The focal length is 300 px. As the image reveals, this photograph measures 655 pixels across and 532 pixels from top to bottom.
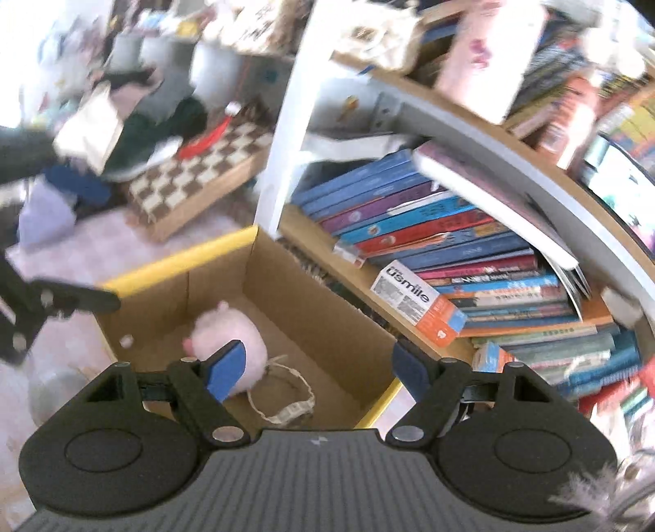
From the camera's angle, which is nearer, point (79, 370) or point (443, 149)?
point (79, 370)

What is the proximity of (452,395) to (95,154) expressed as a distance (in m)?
0.566

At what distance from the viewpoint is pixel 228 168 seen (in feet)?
1.509

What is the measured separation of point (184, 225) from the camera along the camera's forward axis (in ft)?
1.614

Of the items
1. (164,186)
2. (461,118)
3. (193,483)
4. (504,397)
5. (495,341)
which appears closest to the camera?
(193,483)

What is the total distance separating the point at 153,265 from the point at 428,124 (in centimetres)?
53.8

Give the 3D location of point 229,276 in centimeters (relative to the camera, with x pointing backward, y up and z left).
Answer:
(-37.4, -0.5, 10.9)

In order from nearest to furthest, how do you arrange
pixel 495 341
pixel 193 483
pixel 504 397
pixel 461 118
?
1. pixel 193 483
2. pixel 504 397
3. pixel 461 118
4. pixel 495 341

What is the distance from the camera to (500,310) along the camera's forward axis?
38.9 centimetres

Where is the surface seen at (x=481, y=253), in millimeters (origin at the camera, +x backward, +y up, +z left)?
(-380, 26, -228)

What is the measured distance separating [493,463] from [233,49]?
52.9 centimetres

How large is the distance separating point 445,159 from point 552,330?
0.284 meters

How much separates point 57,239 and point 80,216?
0.066 metres

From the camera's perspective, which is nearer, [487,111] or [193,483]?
[193,483]

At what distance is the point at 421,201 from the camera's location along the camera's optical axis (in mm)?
410

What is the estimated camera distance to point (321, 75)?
1.146 ft

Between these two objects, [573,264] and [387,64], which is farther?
[387,64]

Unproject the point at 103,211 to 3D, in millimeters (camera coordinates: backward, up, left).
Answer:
(-450, 110, 386)

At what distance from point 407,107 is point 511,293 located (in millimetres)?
414

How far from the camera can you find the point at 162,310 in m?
0.306

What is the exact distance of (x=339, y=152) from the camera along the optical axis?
41.3 cm

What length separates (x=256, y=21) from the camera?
1.121 ft

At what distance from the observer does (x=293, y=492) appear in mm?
39
